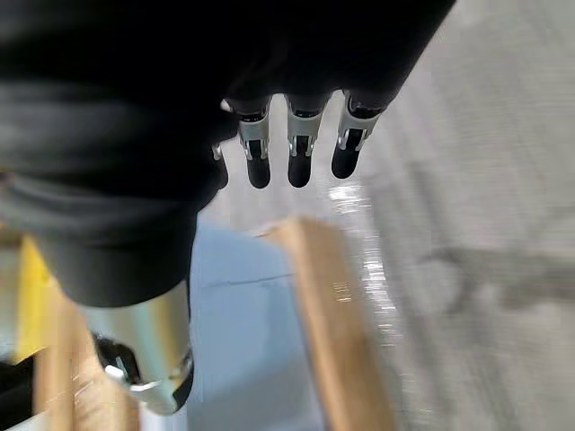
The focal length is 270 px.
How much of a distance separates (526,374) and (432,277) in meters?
0.200

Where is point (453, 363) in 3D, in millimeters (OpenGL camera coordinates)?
(316, -254, -497)

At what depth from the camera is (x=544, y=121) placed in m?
0.447

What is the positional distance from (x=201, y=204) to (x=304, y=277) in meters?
0.449

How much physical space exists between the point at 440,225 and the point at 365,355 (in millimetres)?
299

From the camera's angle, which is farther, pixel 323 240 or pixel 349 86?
pixel 323 240

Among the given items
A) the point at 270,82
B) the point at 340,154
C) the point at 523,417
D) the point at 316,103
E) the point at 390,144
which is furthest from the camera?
the point at 390,144

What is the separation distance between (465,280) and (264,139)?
0.504 metres

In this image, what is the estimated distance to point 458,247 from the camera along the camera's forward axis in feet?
1.672

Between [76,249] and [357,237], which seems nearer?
[76,249]

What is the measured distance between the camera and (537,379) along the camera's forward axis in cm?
42.3

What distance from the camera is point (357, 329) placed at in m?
0.568

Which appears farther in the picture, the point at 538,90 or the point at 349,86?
the point at 538,90

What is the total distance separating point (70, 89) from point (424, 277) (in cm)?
60.1

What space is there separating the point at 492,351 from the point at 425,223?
0.248 m

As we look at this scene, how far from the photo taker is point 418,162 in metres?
0.570

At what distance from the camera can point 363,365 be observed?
53.4cm

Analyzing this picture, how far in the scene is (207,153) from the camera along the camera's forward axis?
0.071 metres

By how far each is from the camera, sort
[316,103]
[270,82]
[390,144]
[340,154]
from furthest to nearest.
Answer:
[390,144], [340,154], [316,103], [270,82]

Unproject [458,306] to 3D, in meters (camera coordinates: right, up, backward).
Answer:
(0.326, -0.150, -0.499)

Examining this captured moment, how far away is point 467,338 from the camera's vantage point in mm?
487

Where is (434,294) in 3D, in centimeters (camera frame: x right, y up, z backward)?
(29.7, -13.6, -52.7)

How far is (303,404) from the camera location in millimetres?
426
